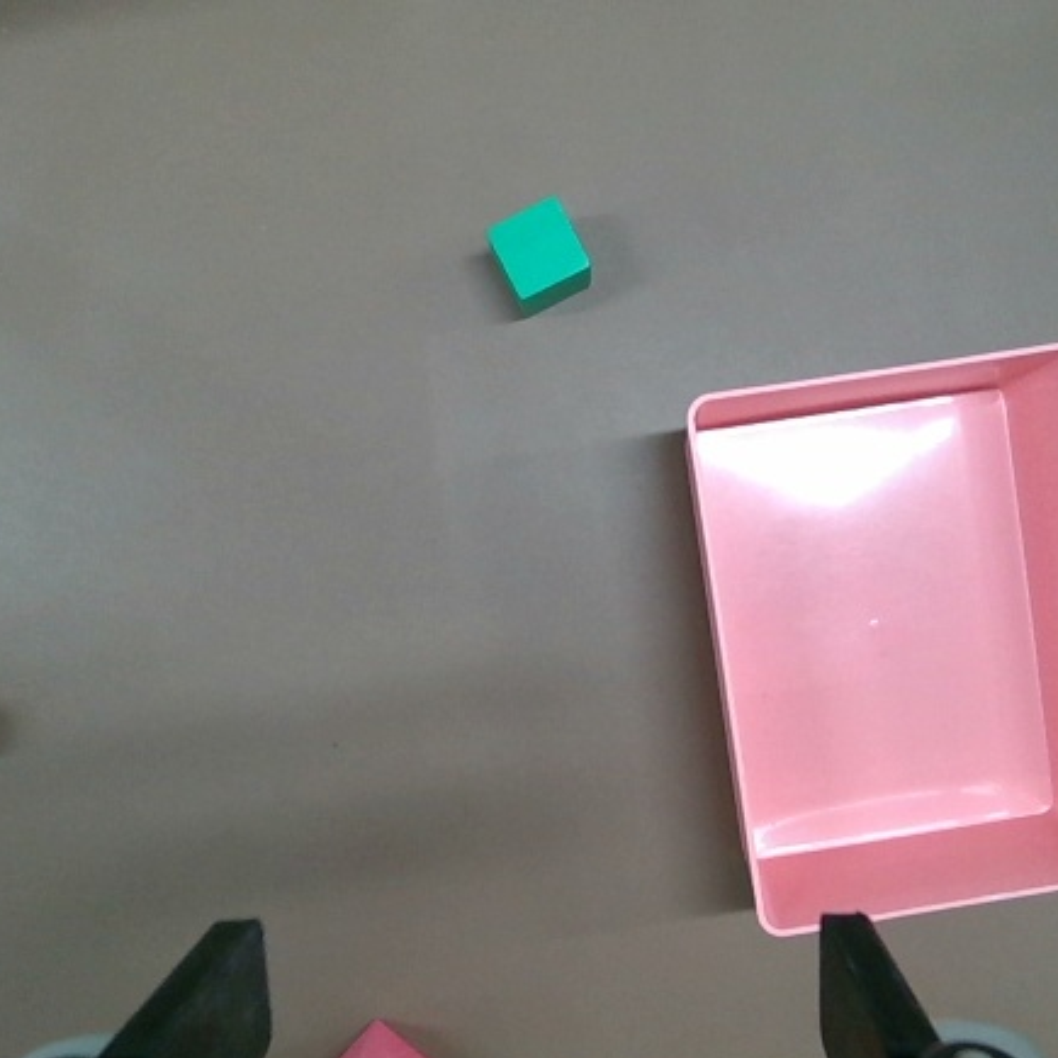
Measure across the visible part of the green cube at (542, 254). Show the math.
Physical size ≈ 5.1 cm
Edge pixels: (503, 274), (577, 237)
Size in the image = √((577 − 503)² + (274 − 237)²) = 83 px
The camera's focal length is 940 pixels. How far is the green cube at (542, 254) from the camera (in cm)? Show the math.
Depth = focal length × physical size ÷ size in the image = 940 × 5.1 ÷ 83 = 57.8 cm
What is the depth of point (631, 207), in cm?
62.4
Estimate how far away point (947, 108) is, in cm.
62.4
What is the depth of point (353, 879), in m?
0.649
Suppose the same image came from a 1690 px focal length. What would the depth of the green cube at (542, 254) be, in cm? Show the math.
Depth = focal length × physical size ÷ size in the image = 1690 × 5.1 ÷ 83 = 103.8 cm
